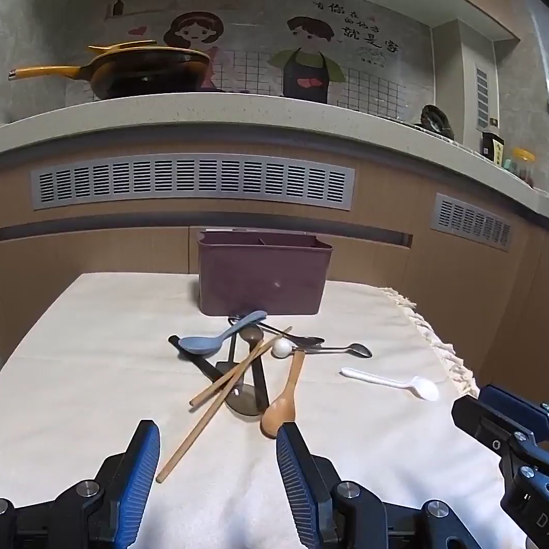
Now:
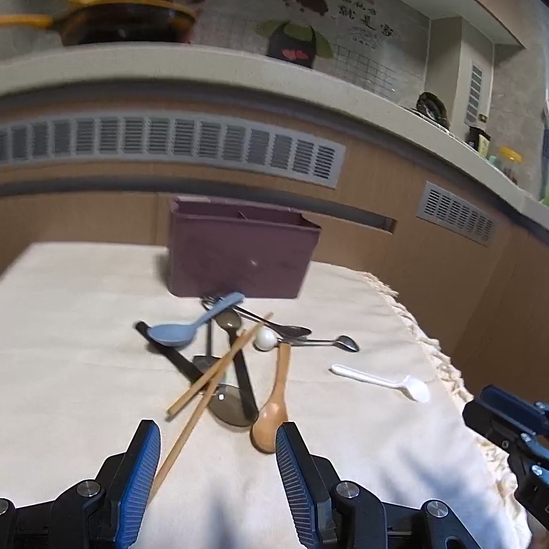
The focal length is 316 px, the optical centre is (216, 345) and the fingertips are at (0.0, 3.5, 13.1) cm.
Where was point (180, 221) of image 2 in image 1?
[206, 249]
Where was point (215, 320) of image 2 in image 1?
[238, 334]
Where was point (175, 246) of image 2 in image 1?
[203, 271]
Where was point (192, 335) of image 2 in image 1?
[217, 345]
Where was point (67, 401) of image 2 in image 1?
[106, 396]
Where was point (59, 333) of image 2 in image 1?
[102, 345]
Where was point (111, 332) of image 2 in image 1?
[146, 344]
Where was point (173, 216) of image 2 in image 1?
[199, 245]
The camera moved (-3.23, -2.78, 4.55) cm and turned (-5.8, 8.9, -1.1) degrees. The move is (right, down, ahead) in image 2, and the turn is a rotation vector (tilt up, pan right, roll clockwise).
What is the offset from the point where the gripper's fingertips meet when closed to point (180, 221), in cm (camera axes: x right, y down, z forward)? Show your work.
Match in image 1: (206, 249)
Lens distortion: too large to triangulate
Depth ≈ 32.4 cm
Right of the camera ≈ -4.0 cm
Down from the camera ≈ -13.6 cm
Offset = (right, down, depth) − fingertips = (-4.0, -13.6, 32.4) − (0.0, 3.5, 13.1) = (-4.0, -17.1, 19.3) cm
Would closing now pinch that exact spot? no
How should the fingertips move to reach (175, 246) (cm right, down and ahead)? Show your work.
Match in image 1: (203, 271)
Lens distortion: small
Corrected for the turn = (203, 271) rotated by (5.8, -8.9, 1.1) degrees = (154, 234)
Disparity in x = 154 − 175 = -21 px
Pixels from centre = 154 − 216 = -62 px
Depth = (focal length × move right − pixels from centre × move ahead) ÷ disparity = (316 × (-3.23) − (-62) × 4.55) ÷ (-21) = (-1020.68 − (-282.1)) ÷ (-21) = -738.58 ÷ (-21) = 35.2 cm
Right of the camera ≈ -4.7 cm
Down from the camera ≈ -11.5 cm
Offset = (right, down, depth) − fingertips = (-4.7, -11.5, 35.2) − (0.0, 3.5, 13.1) = (-4.7, -15.0, 22.1) cm
Would closing now pinch that exact spot? no
